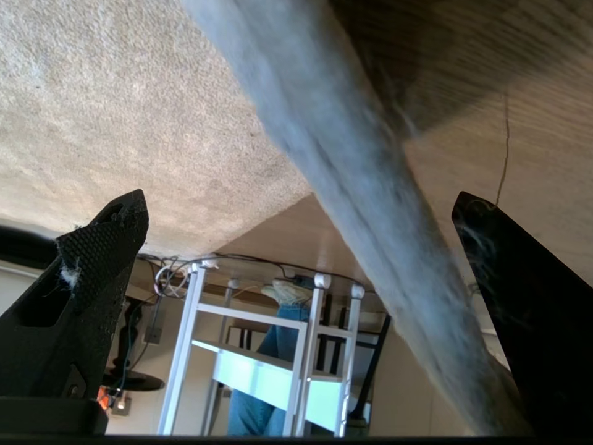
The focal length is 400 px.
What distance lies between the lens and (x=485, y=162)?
37.4 cm

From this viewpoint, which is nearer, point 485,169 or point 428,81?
point 428,81

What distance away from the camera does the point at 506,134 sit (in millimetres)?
326

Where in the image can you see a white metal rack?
[266,346]

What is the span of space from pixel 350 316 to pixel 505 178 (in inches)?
40.98

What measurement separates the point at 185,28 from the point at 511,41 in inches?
7.50

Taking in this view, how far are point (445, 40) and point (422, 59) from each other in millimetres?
19

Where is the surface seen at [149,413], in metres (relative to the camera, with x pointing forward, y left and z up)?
(1.985, 0.758, -0.977)

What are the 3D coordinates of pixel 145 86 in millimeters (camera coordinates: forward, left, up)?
(323, 125, 111)

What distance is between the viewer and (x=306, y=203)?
0.57m

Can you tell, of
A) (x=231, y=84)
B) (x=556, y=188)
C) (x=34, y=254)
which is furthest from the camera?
(x=34, y=254)

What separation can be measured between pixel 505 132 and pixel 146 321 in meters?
2.03

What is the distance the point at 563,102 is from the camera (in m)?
0.28

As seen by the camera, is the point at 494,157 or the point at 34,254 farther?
the point at 34,254

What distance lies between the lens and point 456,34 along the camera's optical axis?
9.32 inches

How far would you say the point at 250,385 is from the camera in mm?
1456

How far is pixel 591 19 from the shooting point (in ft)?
0.72

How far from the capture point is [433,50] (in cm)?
25.0
